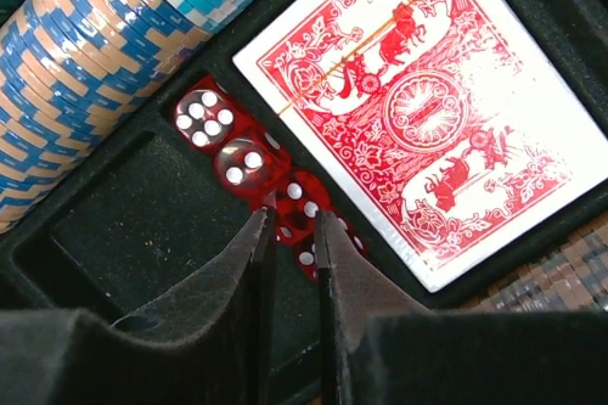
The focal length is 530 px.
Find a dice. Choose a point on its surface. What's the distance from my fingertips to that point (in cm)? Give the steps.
Where the fingertips would meet: at (298, 221), depth ≈ 14.9 cm
Dice: at (300, 193), depth ≈ 15.2 cm
Forward = object depth − fingertip depth = 15.2 − 14.9 = 0.3 cm
Right of the fingertips ≈ 0.1 cm
Down from the fingertips ≈ -0.7 cm
Straight-line distance = √(forward² + right² + down²) = √(0.3² + 0.1² + (-0.7)²) = 0.8 cm
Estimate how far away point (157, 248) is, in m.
0.184
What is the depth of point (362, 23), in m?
0.139
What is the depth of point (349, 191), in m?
0.152
